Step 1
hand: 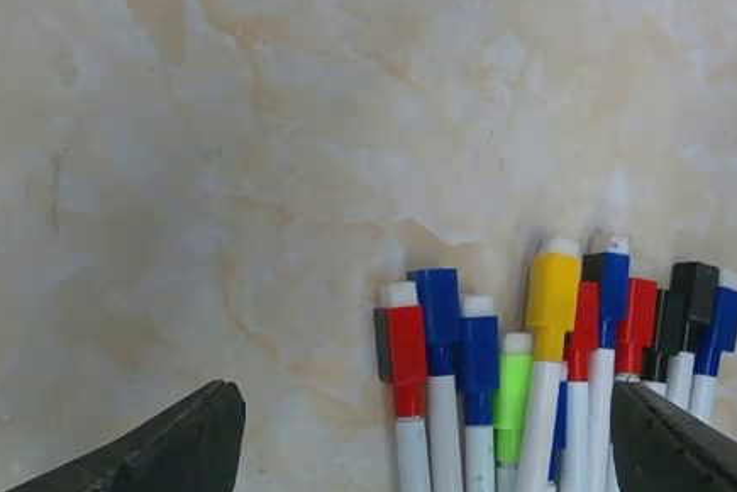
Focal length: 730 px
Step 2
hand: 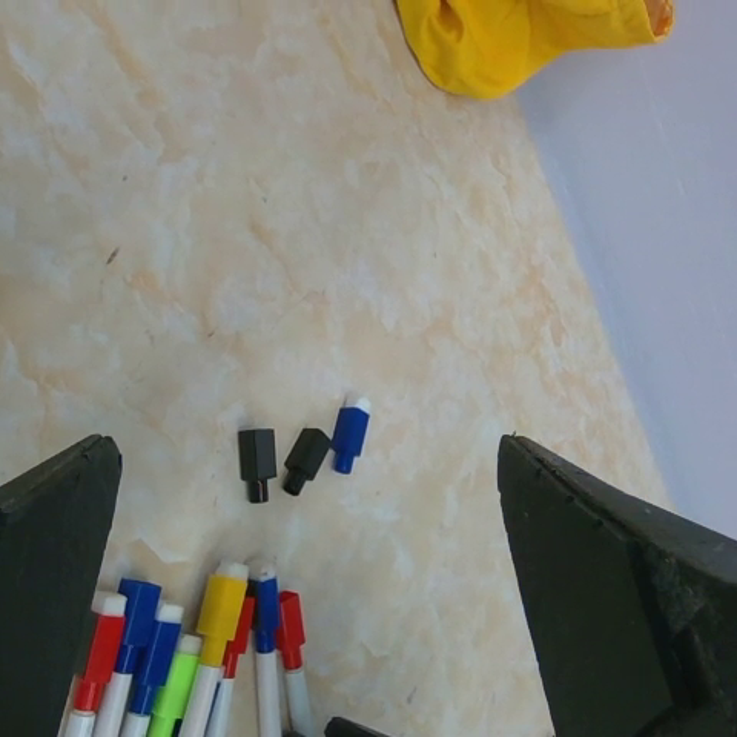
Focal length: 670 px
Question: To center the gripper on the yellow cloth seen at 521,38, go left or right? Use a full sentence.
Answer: To line up with the yellow cloth seen at 521,38, the gripper must shift right.

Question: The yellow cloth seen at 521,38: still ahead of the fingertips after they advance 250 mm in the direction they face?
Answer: yes

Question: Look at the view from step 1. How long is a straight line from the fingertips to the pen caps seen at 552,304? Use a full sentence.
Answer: The separation between the fingertips and the pen caps seen at 552,304 measures 94 mm.

